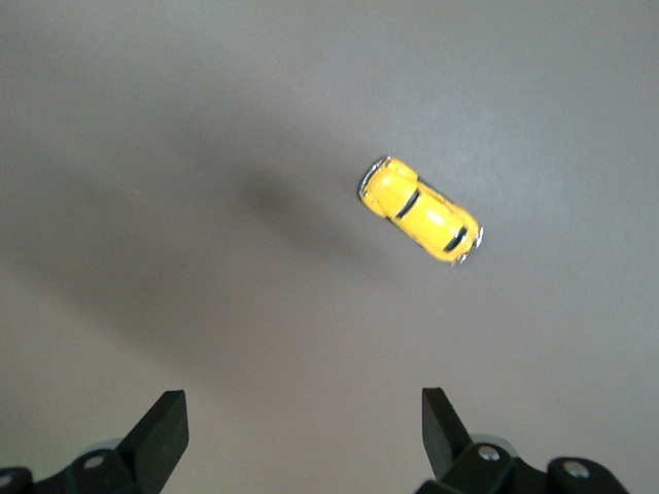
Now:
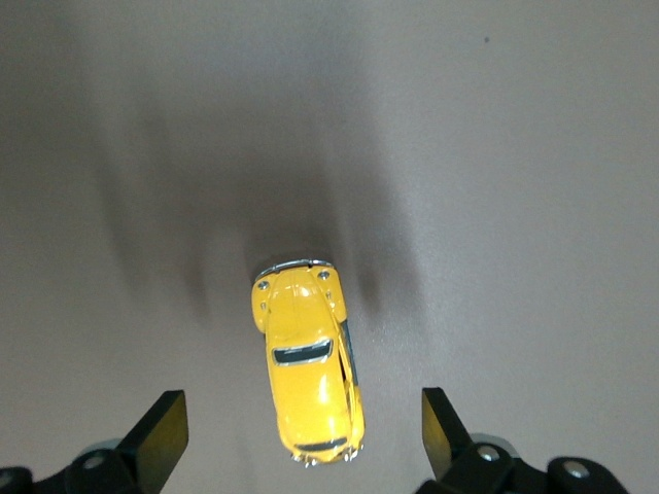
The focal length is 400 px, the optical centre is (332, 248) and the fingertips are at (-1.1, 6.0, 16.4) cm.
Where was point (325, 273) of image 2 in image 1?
[388, 162]
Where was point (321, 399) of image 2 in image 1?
[437, 221]
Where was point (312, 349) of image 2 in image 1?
[411, 201]
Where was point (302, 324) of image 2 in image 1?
[397, 194]
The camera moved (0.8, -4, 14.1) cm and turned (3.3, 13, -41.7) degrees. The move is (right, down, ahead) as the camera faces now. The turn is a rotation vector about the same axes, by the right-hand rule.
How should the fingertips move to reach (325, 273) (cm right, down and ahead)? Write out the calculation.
Same point in image 1: (388, 162)
Lens distortion: small
With the camera's turn undone = (388, 162) rotated by (-3.3, -13, 41.7) degrees = (338, 212)
Parallax in y = 212 - 273 = -61 px
Pixels from centre = 212 - 248 = -36 px
Depth = (focal length * move down - pixels from centre * move ahead) / parallax = (400 * (-4) - (-36) * 14.1) / (-61) = (-1600 - (-507.6)) / (-61) = -1092.4 / (-61) = 17.9 cm
Right of the camera = (x - centre x) * depth / focal length = (325 - 332) * 17.9 / 400 = -0.3 cm
Down from the camera = (y - centre y) * depth / focal length = (273 - 248) * 17.9 / 400 = 1.1 cm
From the fingertips = (right, down, depth) - fingertips = (-0.3, 1.1, 17.9) - (-1.1, 6.0, 16.4) = (0.8, -4.9, 1.5) cm
If I closed now, would that point be between the fingertips? no
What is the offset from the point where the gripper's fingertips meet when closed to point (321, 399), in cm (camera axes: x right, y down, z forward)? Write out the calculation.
Same point in image 1: (437, 221)
Lens distortion: small
With the camera's turn undone = (437, 221) rotated by (-3.3, -13, 41.7) degrees = (335, 286)
Parallax in y = 286 - 399 = -113 px
Pixels from centre = 286 - 248 = 38 px
Depth = (focal length * move down - pixels from centre * move ahead) / parallax = (400 * (-4) - 38 * 14.1) / (-113) = (-1600 - 535.8) / (-113) = -2135.8 / (-113) = 18.9 cm
Right of the camera = (x - centre x) * depth / focal length = (321 - 332) * 18.9 / 400 = -0.5 cm
Down from the camera = (y - centre y) * depth / focal length = (399 - 248) * 18.9 / 400 = 7.1 cm
From the fingertips = (right, down, depth) - fingertips = (-0.5, 7.1, 18.9) - (-1.1, 6.0, 16.4) = (0.6, 1.1, 2.5) cm
If I closed now, would that point be between the fingertips? no
